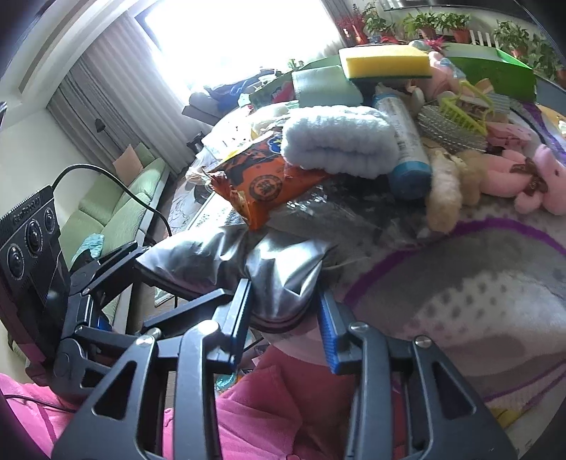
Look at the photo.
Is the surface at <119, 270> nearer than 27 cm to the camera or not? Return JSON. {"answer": true}
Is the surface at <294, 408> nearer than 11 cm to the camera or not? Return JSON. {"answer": false}
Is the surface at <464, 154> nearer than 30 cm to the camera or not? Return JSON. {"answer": true}
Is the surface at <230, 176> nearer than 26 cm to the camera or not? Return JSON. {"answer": true}
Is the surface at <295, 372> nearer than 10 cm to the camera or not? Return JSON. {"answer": false}
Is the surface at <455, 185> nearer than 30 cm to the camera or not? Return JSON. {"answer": true}
